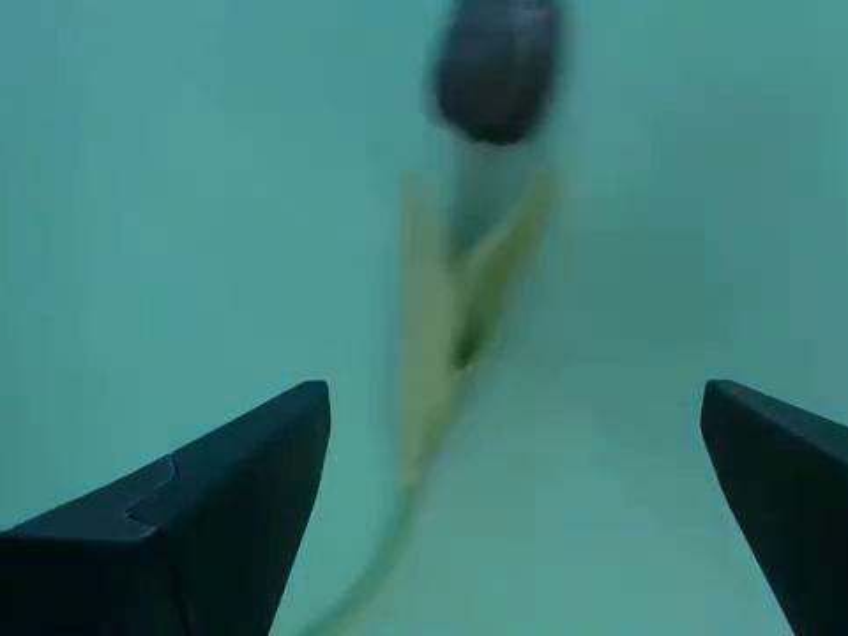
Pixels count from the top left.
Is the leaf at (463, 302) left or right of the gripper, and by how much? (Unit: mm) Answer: left: 15 mm
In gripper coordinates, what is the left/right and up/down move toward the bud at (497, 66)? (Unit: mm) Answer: left: 6 mm, then up: 64 mm
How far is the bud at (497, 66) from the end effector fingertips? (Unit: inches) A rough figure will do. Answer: approx. 4 in
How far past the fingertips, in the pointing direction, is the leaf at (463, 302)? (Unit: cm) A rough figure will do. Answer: approx. 7 cm
